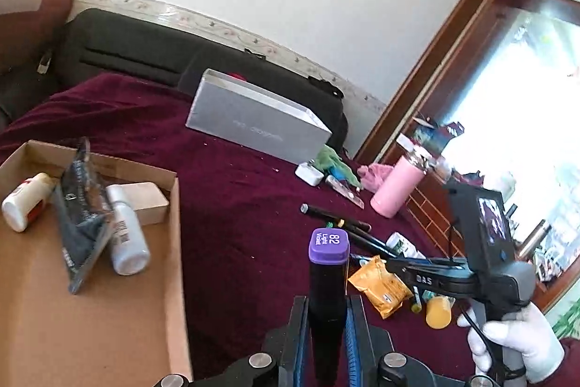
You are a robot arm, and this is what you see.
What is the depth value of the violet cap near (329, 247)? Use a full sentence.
Along the camera's viewing axis, the violet cap near (329, 247) is 9.8 cm out.
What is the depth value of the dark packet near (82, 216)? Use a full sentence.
Along the camera's viewing axis, the dark packet near (82, 216) is 16.1 cm out.
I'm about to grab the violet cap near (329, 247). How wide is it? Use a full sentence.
The width across the violet cap near (329, 247) works out to 1.4 cm.
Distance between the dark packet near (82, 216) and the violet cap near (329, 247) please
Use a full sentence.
The dark packet near (82, 216) and the violet cap near (329, 247) are 19.6 cm apart.
